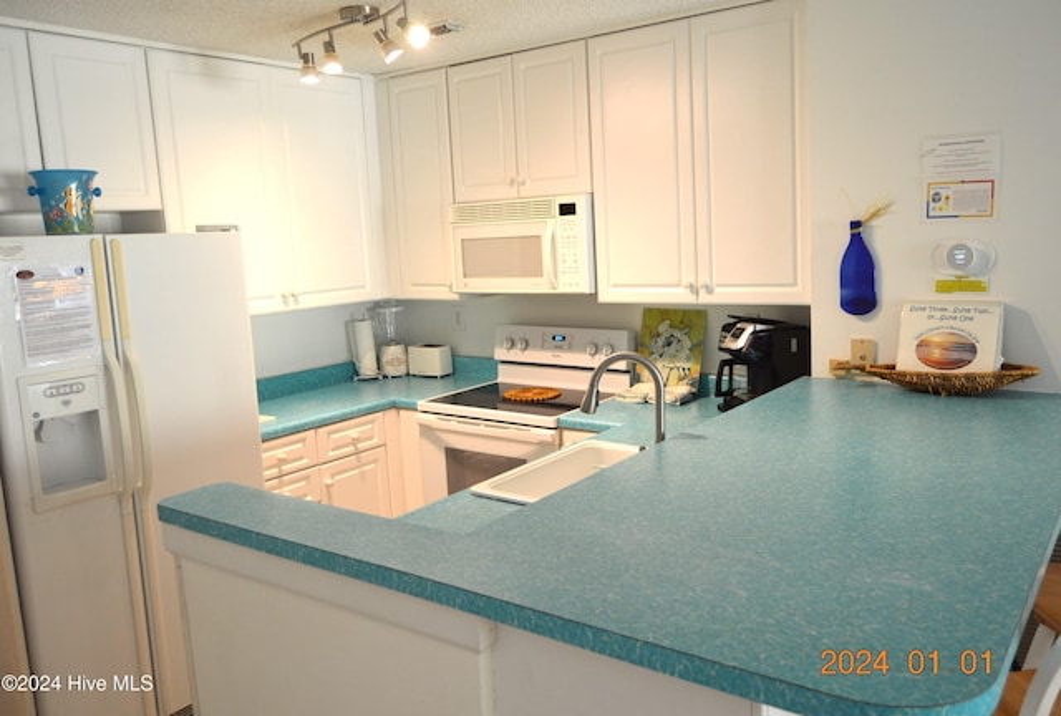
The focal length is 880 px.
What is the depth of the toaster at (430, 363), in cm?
417.2
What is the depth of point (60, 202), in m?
2.68
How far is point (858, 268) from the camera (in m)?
2.64
